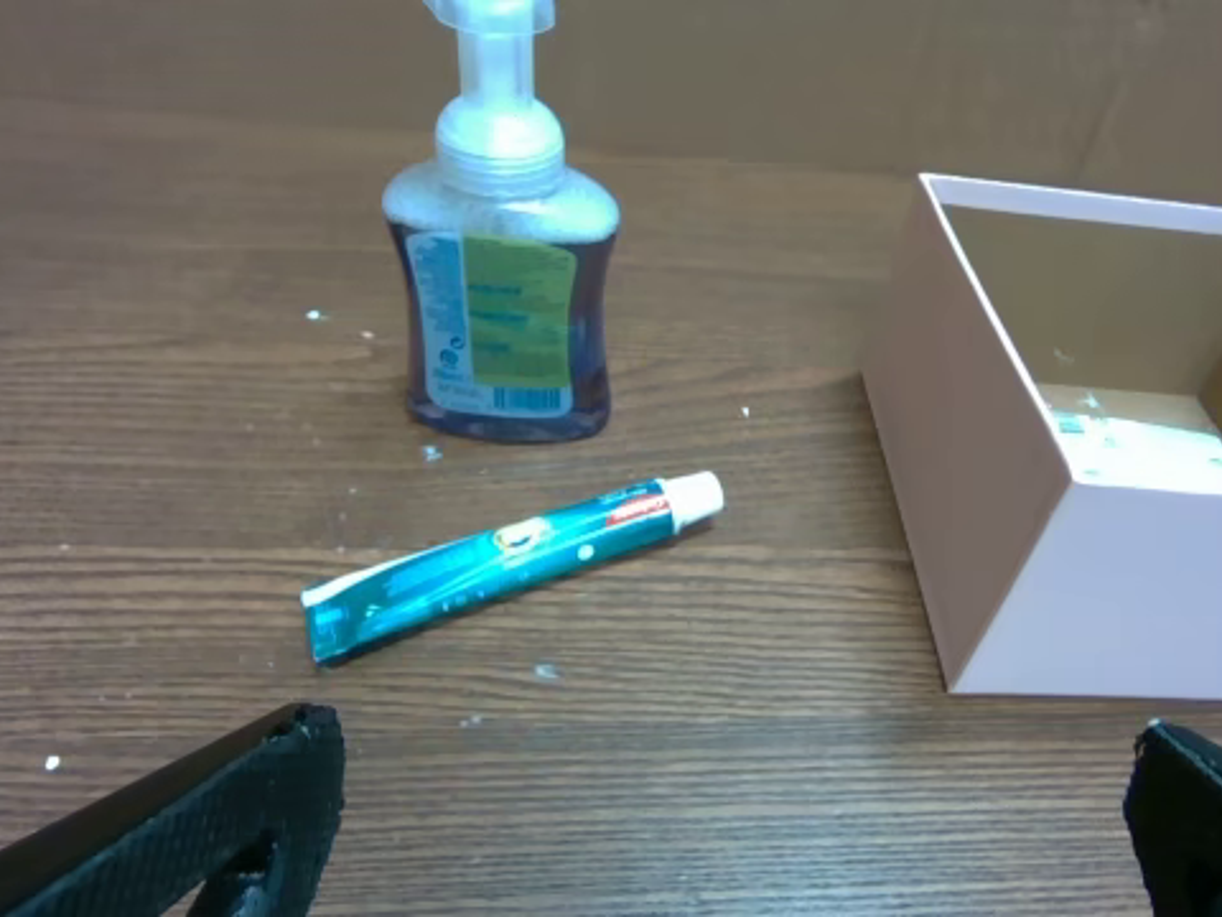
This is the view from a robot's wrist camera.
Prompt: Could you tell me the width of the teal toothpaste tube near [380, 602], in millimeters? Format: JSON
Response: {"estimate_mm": 22}

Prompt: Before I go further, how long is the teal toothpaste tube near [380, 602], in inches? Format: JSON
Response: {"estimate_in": 5.7}

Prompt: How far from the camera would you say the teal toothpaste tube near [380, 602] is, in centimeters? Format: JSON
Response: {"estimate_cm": 26.5}

